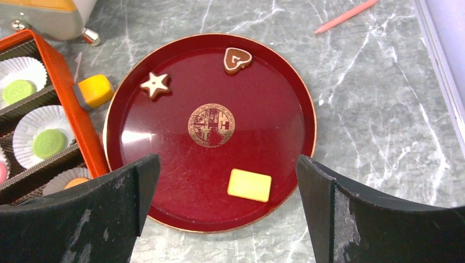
Query: Would pulling the yellow rectangle near (249, 186) toward the star near (154, 86) mean dragging it to the left in the image?
Result: yes
Query: Suppose the photo is turned upside down. Does the yellow rectangle near (249, 186) end up nearer the bottom than the star near (154, 86)?
Result: no
Query: Splitting the picture with one vertical line so the yellow rectangle near (249, 186) and the star near (154, 86) land on different sides, which side gets the star near (154, 86): right or left?
Result: left
Query: If a horizontal line swept down the image from its top edge, which would it touch first, the yellow rectangle near (249, 186) or the star near (154, 86)?
Result: the star
